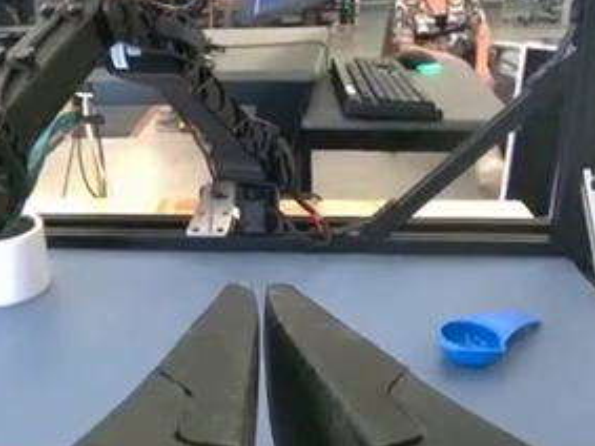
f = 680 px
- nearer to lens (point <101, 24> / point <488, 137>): point <101, 24>
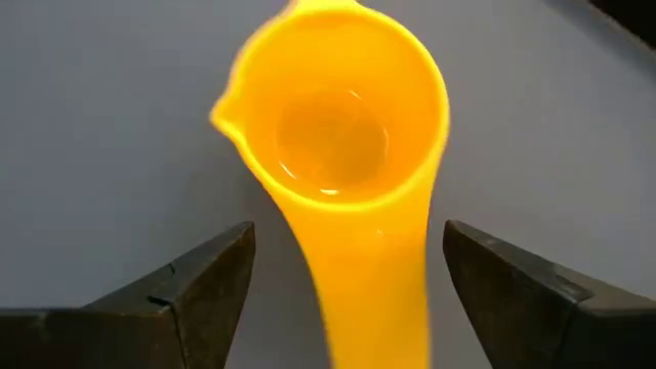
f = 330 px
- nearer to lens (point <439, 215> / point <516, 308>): point <516, 308>
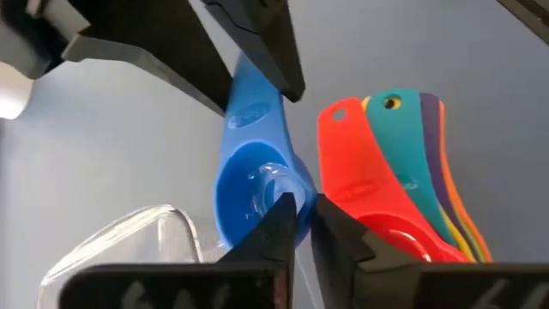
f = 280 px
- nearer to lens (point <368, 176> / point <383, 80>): point <368, 176>
